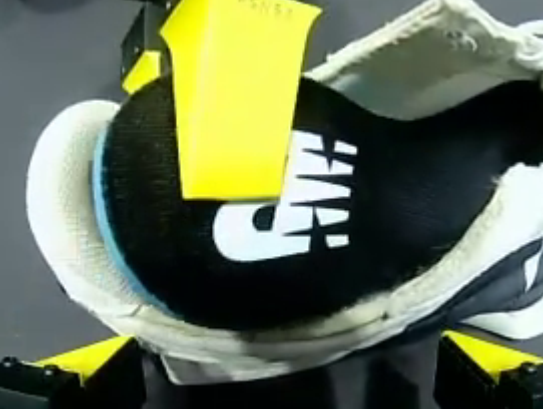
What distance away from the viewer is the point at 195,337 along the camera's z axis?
9.8 centimetres

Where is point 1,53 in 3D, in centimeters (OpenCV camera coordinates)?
(-20.8, -11.2, 26.1)

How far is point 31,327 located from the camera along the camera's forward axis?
182 millimetres

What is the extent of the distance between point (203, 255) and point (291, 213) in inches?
0.79

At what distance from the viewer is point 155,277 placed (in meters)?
0.081

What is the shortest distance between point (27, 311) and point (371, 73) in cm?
19.2

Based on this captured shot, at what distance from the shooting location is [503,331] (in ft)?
0.511

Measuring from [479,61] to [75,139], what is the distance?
0.343ft

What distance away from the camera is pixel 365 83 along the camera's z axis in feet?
0.396

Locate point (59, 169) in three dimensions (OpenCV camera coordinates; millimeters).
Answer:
(-42, -7, 76)

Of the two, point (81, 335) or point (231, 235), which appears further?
point (81, 335)

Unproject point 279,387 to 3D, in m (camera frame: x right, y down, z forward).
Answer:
(0.003, 0.077, 0.167)

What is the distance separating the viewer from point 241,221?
8.3 cm

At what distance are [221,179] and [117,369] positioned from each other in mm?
59

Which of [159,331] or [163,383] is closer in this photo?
[159,331]

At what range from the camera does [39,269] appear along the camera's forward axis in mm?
194

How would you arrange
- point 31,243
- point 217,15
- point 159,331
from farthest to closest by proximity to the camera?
point 31,243 > point 159,331 > point 217,15

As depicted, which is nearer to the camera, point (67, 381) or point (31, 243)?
point (67, 381)

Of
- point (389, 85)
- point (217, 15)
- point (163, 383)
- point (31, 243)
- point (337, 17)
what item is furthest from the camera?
point (337, 17)

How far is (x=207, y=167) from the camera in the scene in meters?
0.072

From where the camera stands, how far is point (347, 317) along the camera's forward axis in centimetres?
9.6

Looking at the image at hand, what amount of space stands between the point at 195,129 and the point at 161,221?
0.067ft

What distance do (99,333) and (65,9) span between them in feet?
0.789
